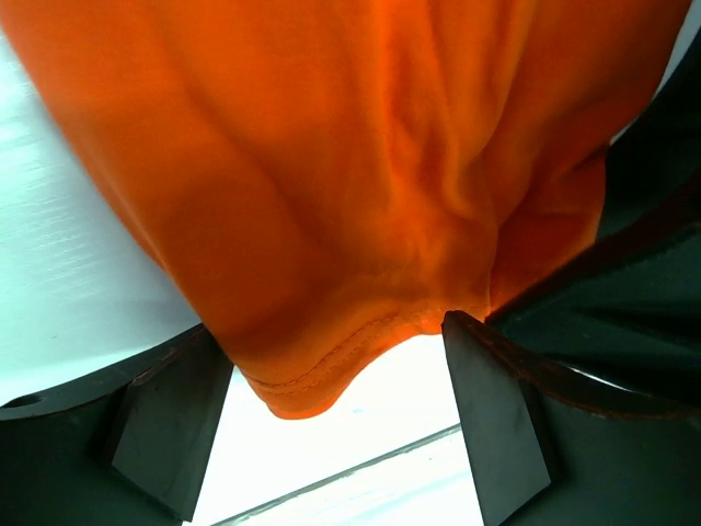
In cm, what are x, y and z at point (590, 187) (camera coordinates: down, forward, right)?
(-2.6, 13.6, 7.6)

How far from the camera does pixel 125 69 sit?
8.1cm

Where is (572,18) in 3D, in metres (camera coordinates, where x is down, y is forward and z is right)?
(-0.064, 0.108, 0.056)

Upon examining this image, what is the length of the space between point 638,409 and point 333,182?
82mm

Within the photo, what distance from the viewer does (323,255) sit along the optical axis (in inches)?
5.01

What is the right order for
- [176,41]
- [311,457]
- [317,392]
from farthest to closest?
[311,457]
[317,392]
[176,41]

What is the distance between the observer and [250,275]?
0.118 meters

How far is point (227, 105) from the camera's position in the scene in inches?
3.65

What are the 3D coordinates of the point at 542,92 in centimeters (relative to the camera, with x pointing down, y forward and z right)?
(-4.9, 11.8, 5.3)

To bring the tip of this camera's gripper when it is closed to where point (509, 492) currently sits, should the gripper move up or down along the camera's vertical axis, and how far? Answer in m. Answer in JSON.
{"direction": "down", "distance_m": 0.029}

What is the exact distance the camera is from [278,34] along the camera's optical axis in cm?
8.8

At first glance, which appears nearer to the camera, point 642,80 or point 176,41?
point 176,41

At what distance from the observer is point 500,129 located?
12.3 cm

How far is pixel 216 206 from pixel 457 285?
0.285 ft

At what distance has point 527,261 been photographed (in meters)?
0.151

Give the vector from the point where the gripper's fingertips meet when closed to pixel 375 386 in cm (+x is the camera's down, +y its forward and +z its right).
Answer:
(4.3, 6.7, 1.7)

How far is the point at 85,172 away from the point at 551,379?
111mm

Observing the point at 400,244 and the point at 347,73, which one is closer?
the point at 347,73

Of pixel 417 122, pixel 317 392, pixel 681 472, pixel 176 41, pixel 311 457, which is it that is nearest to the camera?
pixel 681 472

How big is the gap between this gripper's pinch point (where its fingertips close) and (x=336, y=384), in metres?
0.025

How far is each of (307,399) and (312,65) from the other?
0.346ft

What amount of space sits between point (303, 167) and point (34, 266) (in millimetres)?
75

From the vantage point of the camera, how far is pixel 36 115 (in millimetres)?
88

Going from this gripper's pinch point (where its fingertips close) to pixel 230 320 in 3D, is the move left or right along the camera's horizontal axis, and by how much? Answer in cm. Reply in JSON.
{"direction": "left", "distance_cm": 2.9}

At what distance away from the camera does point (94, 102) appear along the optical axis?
8.2cm

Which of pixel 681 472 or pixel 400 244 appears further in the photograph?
pixel 400 244
